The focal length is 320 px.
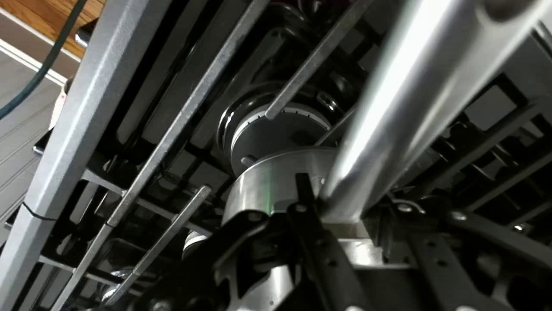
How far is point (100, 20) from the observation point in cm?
21.0

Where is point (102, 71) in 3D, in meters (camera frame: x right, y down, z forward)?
(-0.126, -0.062, 0.227)

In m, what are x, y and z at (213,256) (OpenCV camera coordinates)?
(-0.020, 0.030, 0.098)

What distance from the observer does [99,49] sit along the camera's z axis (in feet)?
0.719

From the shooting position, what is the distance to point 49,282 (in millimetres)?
426

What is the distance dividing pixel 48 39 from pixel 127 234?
125.0cm

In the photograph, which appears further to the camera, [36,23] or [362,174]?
[36,23]

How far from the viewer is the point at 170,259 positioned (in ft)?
1.455

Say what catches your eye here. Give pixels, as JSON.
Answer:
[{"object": "handle", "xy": [405, 103]}]

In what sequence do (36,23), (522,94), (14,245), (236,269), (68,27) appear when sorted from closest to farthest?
(236,269) → (522,94) → (14,245) → (68,27) → (36,23)

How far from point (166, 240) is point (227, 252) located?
24.9cm

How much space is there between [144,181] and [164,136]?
53 millimetres

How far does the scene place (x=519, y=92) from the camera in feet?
0.775

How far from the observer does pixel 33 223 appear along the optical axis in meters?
0.315

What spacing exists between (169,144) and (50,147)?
105 millimetres

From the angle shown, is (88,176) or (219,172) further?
(219,172)

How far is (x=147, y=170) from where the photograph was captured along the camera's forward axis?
0.274 meters

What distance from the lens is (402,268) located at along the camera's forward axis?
0.317 feet
